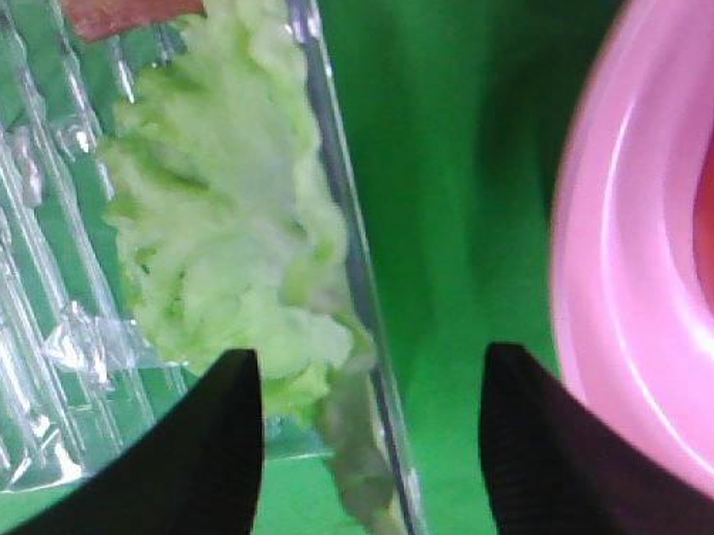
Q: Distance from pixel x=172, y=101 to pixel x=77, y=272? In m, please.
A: about 0.054 m
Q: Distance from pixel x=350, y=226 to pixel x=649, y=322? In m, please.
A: about 0.072 m
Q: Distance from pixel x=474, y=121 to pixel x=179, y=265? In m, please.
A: about 0.077 m
